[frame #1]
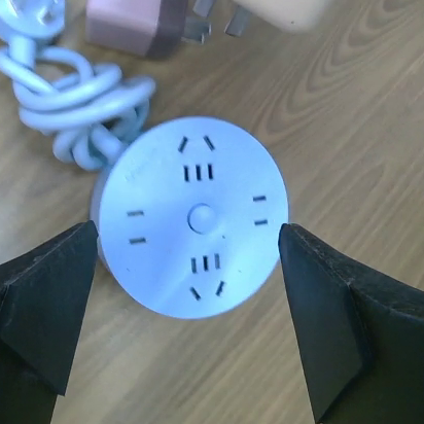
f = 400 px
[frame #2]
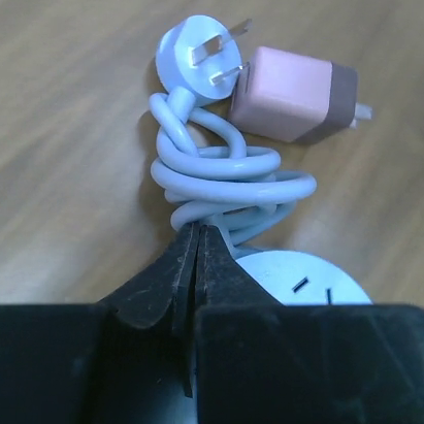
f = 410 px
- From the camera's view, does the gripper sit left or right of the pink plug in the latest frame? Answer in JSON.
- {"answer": "left"}
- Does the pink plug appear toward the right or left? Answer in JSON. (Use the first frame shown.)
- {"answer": "left"}
